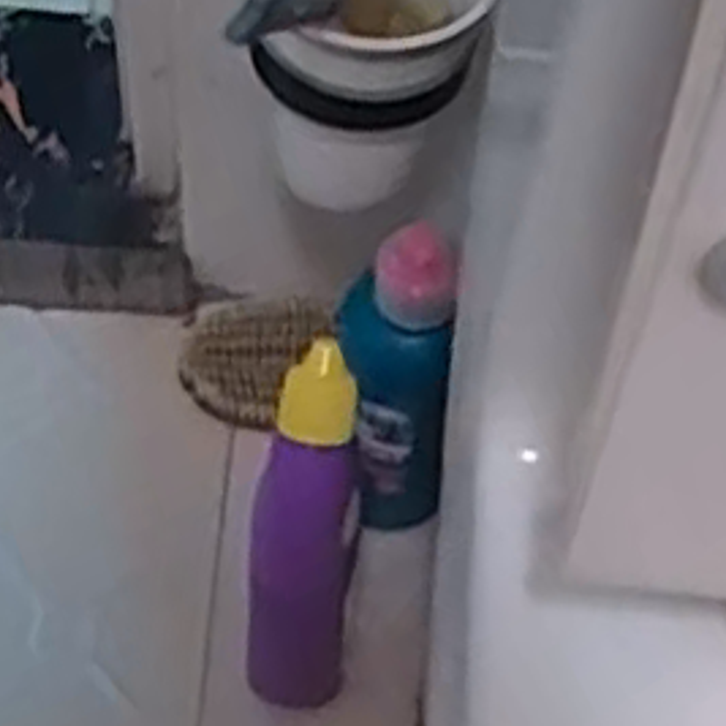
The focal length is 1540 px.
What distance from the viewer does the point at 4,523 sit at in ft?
2.67

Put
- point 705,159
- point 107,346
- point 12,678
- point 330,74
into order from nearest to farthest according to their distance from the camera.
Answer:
point 705,159 < point 330,74 < point 12,678 < point 107,346

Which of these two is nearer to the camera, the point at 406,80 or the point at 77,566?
the point at 406,80

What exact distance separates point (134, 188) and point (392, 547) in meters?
0.27

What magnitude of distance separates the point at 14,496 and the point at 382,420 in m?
0.22

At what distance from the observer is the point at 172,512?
32.61 inches

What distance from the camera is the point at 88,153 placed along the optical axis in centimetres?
90.4

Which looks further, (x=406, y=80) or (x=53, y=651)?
(x=53, y=651)

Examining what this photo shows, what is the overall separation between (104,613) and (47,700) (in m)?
0.05

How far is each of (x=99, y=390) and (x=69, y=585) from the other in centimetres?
11.2

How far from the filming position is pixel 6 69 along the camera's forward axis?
91.3 centimetres

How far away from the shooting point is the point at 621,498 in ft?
1.05

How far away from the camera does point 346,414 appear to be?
0.63m

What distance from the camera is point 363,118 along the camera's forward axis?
2.046 feet

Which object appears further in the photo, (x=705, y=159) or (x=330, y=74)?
(x=330, y=74)

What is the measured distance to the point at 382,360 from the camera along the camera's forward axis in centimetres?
70.7

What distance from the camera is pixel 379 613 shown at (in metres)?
0.81

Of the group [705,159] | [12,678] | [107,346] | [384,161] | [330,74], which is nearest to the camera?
[705,159]

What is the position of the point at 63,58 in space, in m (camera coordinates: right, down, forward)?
(-0.177, -0.180, 0.917)

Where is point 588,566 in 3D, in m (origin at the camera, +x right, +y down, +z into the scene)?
(0.050, 0.045, 0.338)

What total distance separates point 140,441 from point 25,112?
0.21 meters

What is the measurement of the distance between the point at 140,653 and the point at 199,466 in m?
0.11

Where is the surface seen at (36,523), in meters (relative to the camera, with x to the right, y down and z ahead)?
(-0.172, 0.085, 0.816)
